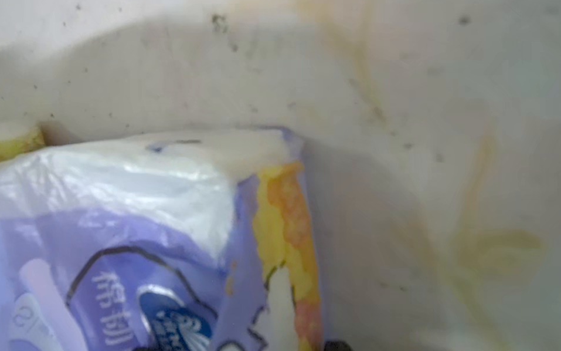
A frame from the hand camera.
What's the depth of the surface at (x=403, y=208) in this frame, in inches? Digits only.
3.4
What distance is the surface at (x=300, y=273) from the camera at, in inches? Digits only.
3.3
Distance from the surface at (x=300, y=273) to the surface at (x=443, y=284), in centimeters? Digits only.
3.0
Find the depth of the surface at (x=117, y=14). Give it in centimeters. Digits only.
10.5
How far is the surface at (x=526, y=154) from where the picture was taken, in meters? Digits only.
0.074
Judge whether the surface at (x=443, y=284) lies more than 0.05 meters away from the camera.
Yes
